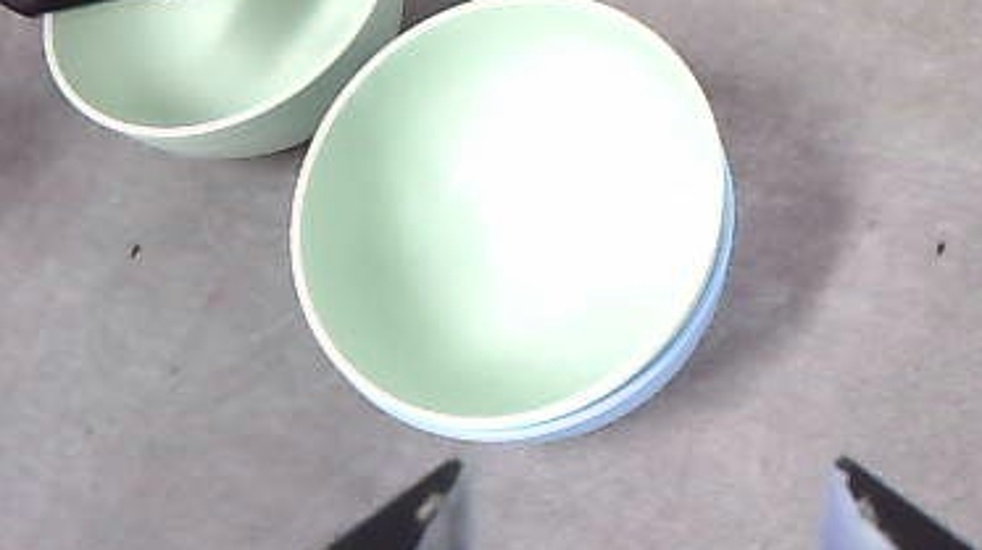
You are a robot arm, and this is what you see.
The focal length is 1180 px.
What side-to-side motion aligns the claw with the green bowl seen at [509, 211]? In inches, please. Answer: left by 1.9
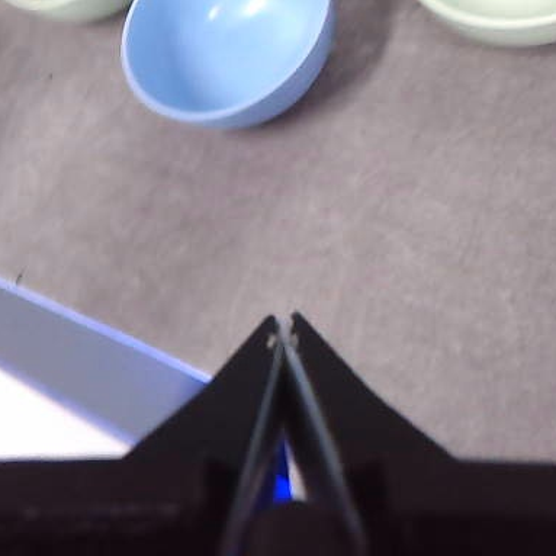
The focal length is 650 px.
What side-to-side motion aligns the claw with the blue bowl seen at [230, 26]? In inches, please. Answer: left by 1.4
